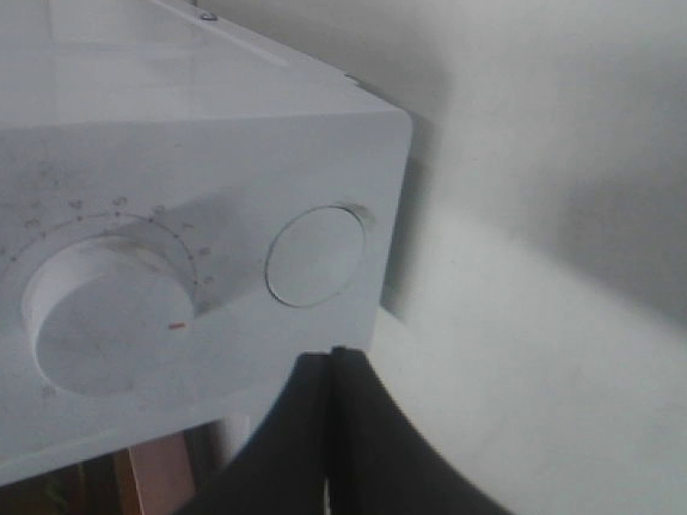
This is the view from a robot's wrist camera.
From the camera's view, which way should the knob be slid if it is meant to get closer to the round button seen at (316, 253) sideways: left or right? Right.
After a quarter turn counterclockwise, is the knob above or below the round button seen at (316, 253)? Below.
